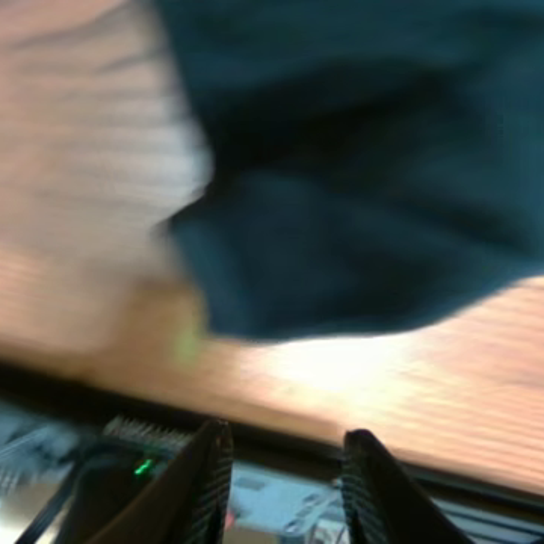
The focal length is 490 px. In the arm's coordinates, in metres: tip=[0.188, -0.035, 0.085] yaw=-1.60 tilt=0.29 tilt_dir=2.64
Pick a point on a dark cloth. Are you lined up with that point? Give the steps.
Dark cloth: at (475, 144)
Where the gripper would land: (326, 190)
Offset right in the picture ≈ 0.044 m
Offset up in the picture ≈ 0.020 m
Picture right, in the arm's axes = (cos(yaw), sin(yaw)) = (cos(-1.60), sin(-1.60)) = (-0.029, -1.000)
Picture up, in the arm's axes = (-sin(yaw), cos(yaw)) = (1.000, -0.029)
Move = offset right × picture right + offset up × picture up = 0.044 × (-0.029, -1.000) + 0.020 × (1.000, -0.029) = (0.019, -0.045) m
Target = tip + move = (0.188, -0.035) + (0.019, -0.045) = (0.207, -0.080) m
Distance to move = √(0.019² + (-0.045)²) = 0.049 m
Lined up (within 0.02 m)? 0.049 ≥ 0.02, so no
